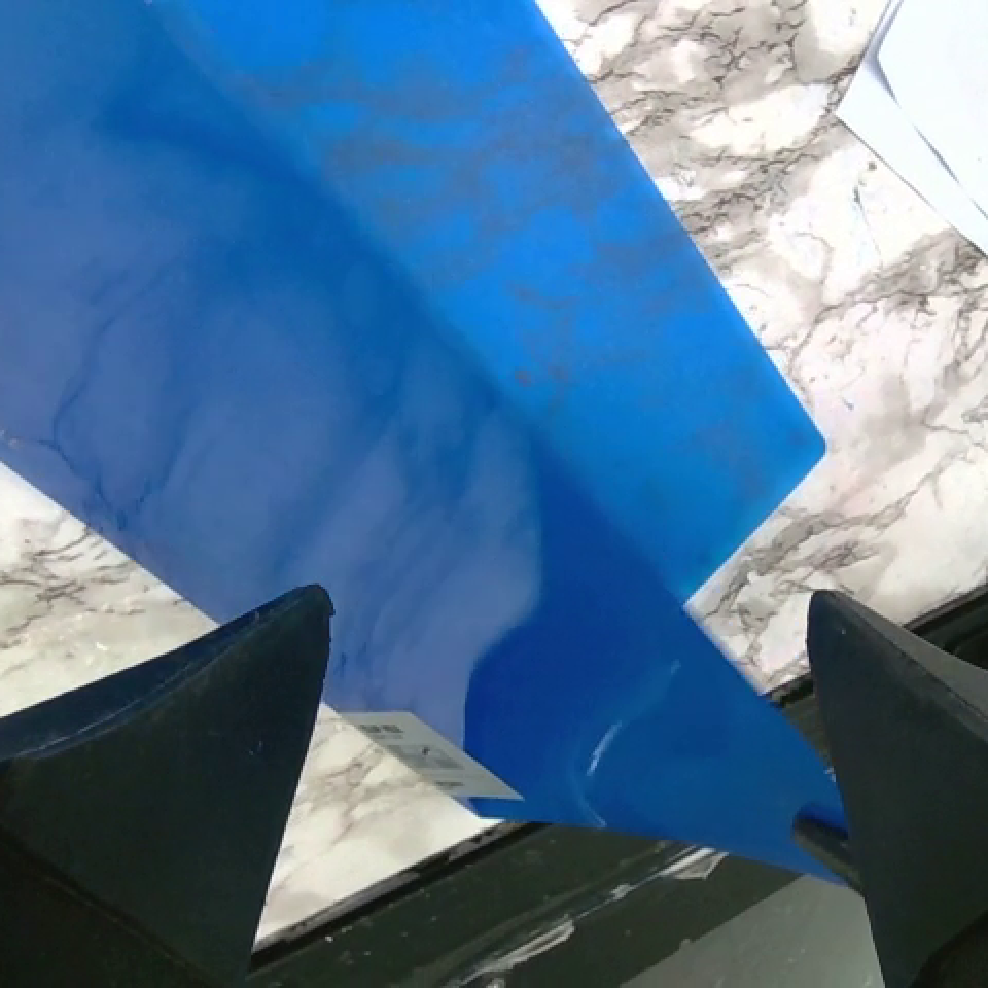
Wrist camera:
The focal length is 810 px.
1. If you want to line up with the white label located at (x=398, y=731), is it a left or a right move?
Left
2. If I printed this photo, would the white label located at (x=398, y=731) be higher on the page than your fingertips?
No
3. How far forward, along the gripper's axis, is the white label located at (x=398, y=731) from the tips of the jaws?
Approx. 2.7 in
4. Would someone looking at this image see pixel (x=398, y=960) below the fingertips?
Yes
